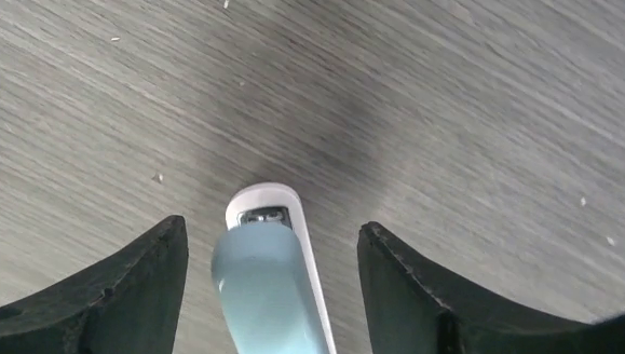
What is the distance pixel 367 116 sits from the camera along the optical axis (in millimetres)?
173

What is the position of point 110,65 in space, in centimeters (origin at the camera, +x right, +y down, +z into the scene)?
(-7.4, -4.1, 16.5)

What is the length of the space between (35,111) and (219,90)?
72mm

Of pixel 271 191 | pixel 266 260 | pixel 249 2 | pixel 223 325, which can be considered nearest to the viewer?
pixel 266 260

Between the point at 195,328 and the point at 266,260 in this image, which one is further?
the point at 195,328

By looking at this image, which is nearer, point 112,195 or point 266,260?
point 266,260

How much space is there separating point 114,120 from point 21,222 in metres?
0.064

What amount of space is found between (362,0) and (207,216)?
0.100 meters

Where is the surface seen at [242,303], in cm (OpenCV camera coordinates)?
(-2.1, 3.8, 13.8)

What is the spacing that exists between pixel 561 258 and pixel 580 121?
2.21 inches

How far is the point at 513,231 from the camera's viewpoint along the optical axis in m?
0.189

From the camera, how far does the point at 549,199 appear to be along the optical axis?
0.184m

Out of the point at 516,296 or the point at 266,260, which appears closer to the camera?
the point at 266,260

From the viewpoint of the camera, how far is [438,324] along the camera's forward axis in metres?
0.076

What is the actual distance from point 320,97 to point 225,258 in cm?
6.9

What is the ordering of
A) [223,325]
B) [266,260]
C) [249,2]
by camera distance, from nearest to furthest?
1. [266,260]
2. [249,2]
3. [223,325]

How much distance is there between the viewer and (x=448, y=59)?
0.166 m

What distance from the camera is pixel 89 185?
181mm

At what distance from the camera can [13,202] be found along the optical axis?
0.183 meters

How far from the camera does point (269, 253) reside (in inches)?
5.34

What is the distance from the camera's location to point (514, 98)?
0.560ft

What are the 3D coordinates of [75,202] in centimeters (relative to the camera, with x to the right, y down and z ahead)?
(-9.7, 1.0, 18.3)
